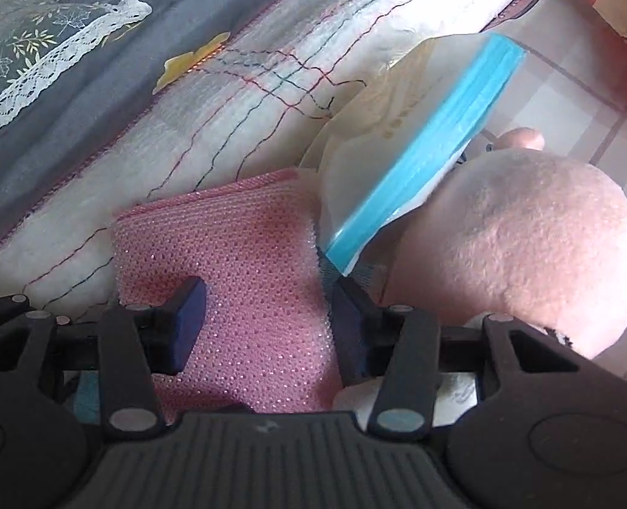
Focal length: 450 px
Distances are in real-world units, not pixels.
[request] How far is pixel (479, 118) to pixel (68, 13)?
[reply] 0.394 metres.
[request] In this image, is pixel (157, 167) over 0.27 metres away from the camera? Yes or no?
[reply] No.
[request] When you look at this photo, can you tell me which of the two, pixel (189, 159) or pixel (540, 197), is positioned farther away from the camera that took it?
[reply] Pixel (189, 159).
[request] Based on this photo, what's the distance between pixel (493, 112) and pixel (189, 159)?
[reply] 0.167 metres.
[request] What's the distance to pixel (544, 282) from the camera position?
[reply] 0.124 metres.
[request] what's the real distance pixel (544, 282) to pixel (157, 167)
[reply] 0.171 metres.
